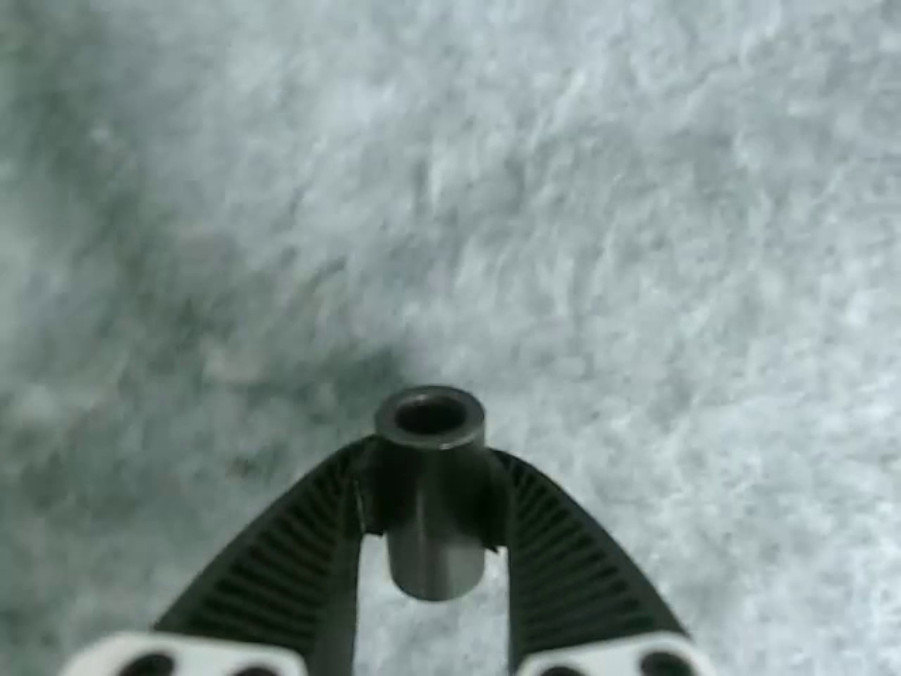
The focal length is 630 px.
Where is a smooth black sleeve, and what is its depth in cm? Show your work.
Position in the image: (432, 514)
Edge pixels: (422, 386), (430, 601)
Size in pixels = √((430 - 422)² + (601 - 386)²) = 215 px
True size ≈ 4.0 cm
Distance = focal length · true size / size in pixels = 630 · 4.0 / 215 = 11.7 cm
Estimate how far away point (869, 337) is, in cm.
12.5
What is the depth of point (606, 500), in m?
0.138
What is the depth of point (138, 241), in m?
0.140
